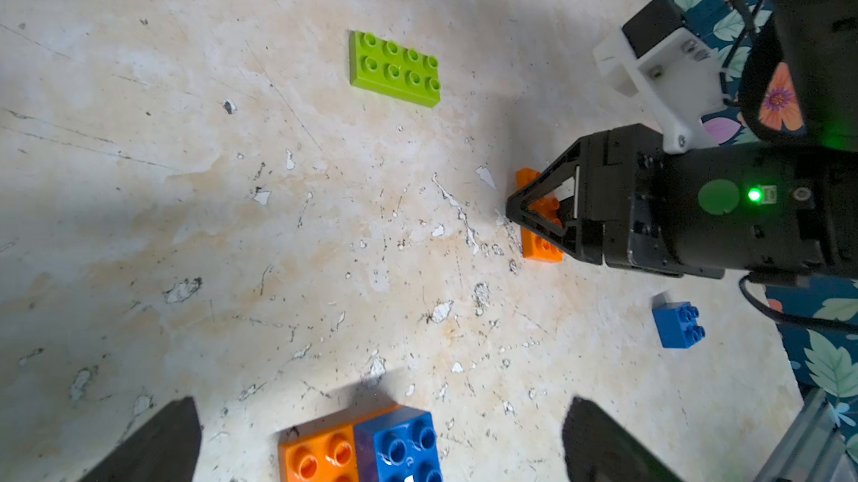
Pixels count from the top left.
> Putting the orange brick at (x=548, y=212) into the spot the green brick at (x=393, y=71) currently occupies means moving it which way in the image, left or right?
Left
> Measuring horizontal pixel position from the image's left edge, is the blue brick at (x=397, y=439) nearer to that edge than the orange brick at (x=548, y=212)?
Yes
